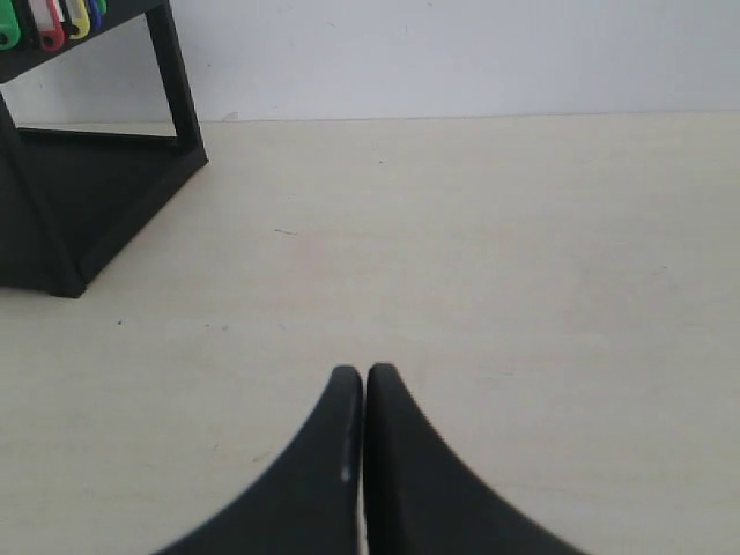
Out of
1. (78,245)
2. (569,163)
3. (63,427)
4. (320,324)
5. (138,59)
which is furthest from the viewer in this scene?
(138,59)

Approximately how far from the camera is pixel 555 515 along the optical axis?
0.28m

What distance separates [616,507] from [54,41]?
0.41 metres

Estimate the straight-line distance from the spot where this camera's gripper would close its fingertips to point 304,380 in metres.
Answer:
0.24

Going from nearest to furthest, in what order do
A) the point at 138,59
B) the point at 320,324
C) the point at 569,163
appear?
the point at 320,324 < the point at 569,163 < the point at 138,59

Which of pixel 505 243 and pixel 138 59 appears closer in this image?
pixel 505 243

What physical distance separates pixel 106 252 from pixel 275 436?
0.763 feet

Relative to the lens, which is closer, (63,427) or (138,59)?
(63,427)

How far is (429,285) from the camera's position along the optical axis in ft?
1.38

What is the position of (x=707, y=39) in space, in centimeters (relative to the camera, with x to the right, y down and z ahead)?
(34.6, -21.9, 58.7)

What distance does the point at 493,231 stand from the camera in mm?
474

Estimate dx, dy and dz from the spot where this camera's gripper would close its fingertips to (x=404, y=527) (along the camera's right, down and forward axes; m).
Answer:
(0.005, -0.001, -0.056)

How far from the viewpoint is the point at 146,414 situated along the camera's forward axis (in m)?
0.34

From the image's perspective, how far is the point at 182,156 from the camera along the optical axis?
571 mm

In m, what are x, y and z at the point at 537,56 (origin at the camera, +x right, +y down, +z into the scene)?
(0.180, -0.212, 0.613)

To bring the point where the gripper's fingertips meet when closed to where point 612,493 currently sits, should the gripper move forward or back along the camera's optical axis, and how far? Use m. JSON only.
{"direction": "forward", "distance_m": 0.162}

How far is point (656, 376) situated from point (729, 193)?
0.811 ft

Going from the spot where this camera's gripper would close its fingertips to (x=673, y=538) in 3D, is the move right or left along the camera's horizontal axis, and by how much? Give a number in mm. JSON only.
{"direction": "right", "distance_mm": 140}

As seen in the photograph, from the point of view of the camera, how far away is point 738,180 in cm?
51.6

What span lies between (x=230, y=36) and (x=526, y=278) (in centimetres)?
42.6

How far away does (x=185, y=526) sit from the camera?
28.1 cm

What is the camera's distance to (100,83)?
67.4 cm

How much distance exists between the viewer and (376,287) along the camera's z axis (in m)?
0.42

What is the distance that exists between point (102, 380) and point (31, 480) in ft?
0.23

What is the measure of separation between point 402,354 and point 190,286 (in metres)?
0.18

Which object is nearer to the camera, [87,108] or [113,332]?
[113,332]

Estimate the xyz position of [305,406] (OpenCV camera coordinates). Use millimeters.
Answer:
(-37, 89, 336)
